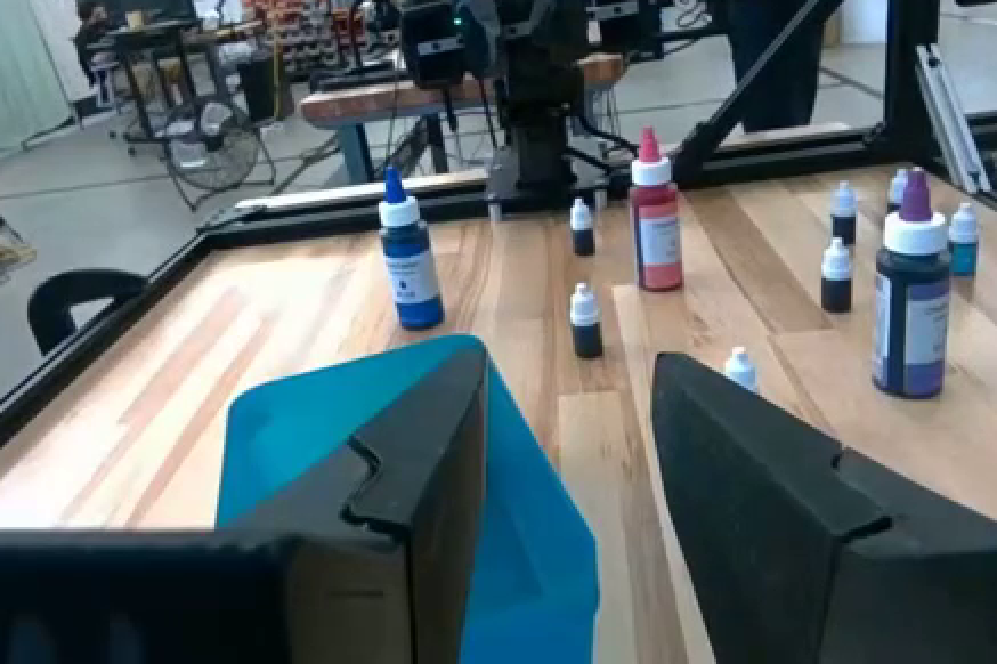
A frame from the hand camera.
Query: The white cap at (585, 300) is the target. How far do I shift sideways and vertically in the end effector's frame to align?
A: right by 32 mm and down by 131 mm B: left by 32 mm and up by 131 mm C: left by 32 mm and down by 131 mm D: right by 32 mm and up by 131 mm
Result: A
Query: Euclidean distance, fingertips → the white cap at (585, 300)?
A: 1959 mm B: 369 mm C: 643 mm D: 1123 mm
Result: B
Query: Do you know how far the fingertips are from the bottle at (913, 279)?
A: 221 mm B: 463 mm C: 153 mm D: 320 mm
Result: D
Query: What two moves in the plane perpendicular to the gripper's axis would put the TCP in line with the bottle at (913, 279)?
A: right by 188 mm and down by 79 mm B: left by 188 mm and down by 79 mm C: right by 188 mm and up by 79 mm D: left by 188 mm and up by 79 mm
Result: A
